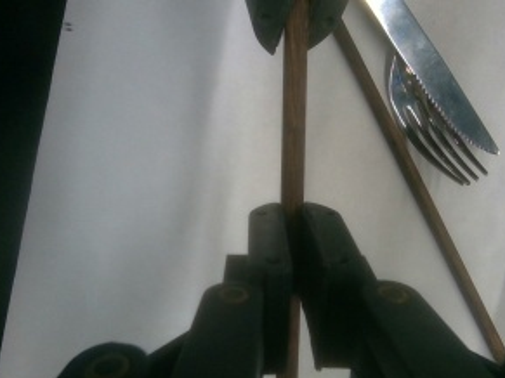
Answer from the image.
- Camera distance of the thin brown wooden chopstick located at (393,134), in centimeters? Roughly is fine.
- 17 cm
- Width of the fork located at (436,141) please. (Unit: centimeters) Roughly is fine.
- 2 cm
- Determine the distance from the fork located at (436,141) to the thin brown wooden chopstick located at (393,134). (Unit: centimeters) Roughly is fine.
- 2 cm
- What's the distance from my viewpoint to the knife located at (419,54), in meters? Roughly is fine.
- 0.16 m
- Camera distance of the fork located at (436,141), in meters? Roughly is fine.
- 0.17 m
